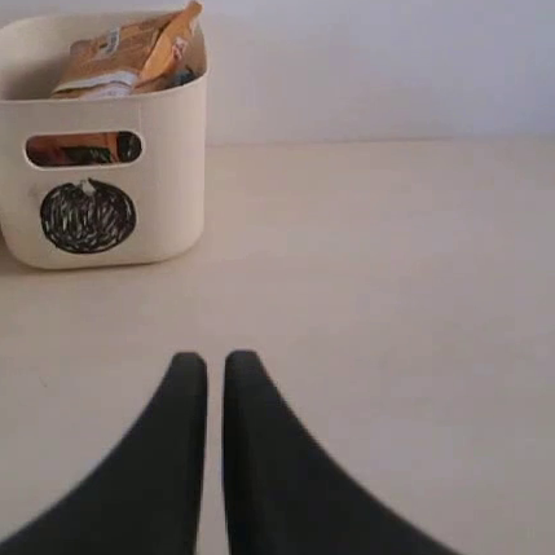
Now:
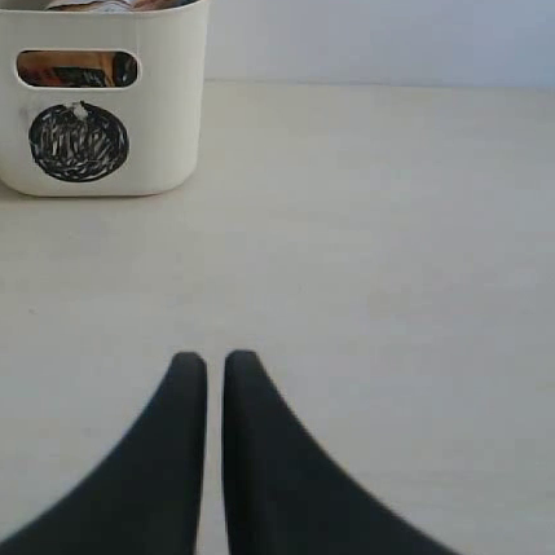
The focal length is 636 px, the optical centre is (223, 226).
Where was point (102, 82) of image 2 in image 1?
[108, 158]
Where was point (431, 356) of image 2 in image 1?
[445, 412]
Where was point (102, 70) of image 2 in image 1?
[108, 148]
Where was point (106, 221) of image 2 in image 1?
[117, 292]
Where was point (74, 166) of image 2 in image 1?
[84, 238]
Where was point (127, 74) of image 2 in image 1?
[131, 150]
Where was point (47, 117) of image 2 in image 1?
[56, 195]
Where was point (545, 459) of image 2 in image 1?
out of view
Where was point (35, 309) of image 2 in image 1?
[49, 385]
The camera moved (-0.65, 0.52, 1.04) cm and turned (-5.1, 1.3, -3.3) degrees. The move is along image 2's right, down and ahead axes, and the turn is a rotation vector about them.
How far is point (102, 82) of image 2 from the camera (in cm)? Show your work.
Match in image 1: (108, 158)
Lens distortion: small
With the camera's turn undone = (108, 158) rotated by (5.1, -1.3, 3.3) degrees = (97, 93)
Parallax in y = 93 − 82 = 11 px
Pixels from centre = 93 − 226 = -133 px
Depth = (focal length × move down − pixels from centre × move ahead) ÷ parallax = (636 × 0.52 − (-133) × 1.04) ÷ 11 = (330.72 − (-138.32)) ÷ 11 = 469.04 ÷ 11 = 42.6 cm
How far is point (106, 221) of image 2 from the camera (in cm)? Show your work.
Match in image 1: (117, 292)
Lens distortion: small
With the camera's turn undone = (117, 292) rotated by (5.1, -1.3, 3.3) degrees = (101, 229)
Parallax in y = 229 − 221 = 8 px, too small to triangulate
Estimated depth ≈ 46.3 cm
